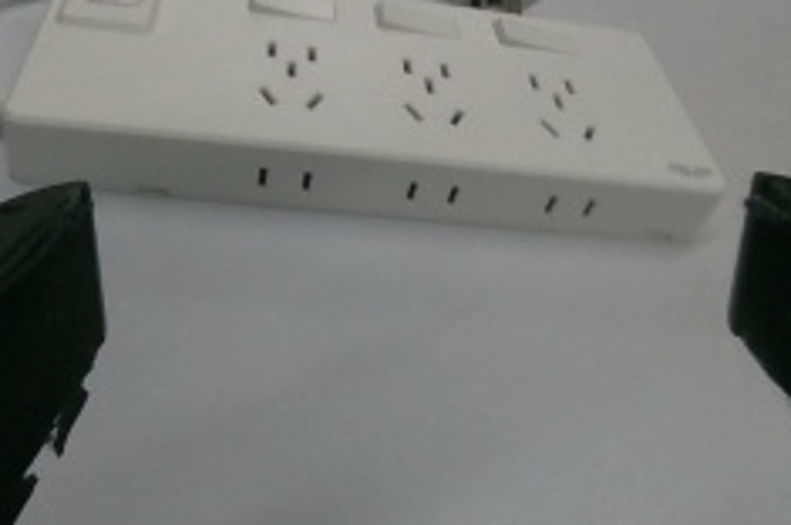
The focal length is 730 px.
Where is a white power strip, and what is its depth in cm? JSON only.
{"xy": [223, 89], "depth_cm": 21.5}
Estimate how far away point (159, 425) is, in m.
0.165
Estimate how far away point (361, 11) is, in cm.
25.6
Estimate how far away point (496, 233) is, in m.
0.226
